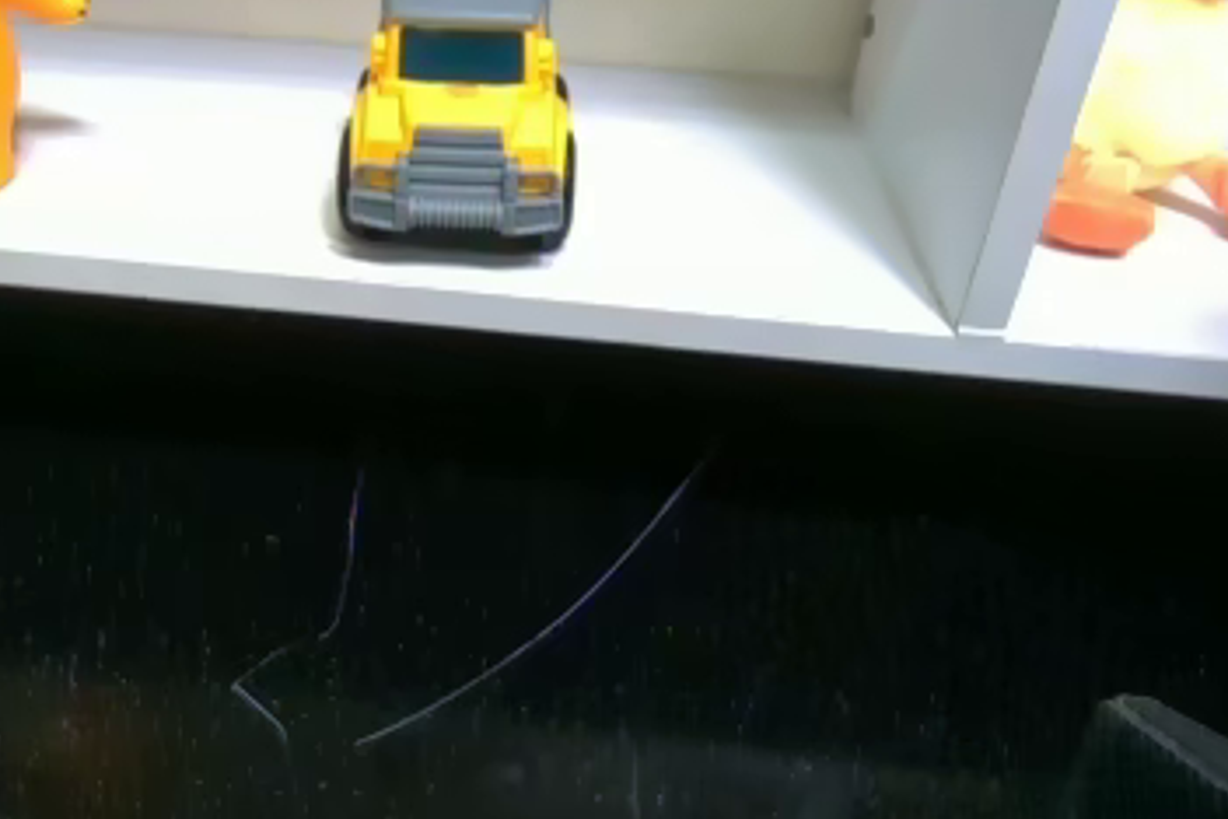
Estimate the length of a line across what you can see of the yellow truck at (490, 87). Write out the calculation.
Real size: about 5.3 cm
Edge pixels: (361, 80), (563, 92)
Size in pixels = sqrt((563 - 361)^2 + (92 - 80)^2) = 202 px
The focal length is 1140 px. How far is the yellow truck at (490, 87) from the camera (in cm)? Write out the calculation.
Depth = focal length * real size / size in pixels = 1140 * 5.3 / 202 = 29.9 cm
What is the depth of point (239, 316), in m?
0.46
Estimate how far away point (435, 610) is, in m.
0.33
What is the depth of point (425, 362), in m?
0.44
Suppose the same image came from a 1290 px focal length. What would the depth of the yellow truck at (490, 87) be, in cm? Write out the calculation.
Depth = focal length * real size / size in pixels = 1290 * 5.3 / 202 = 33.8 cm
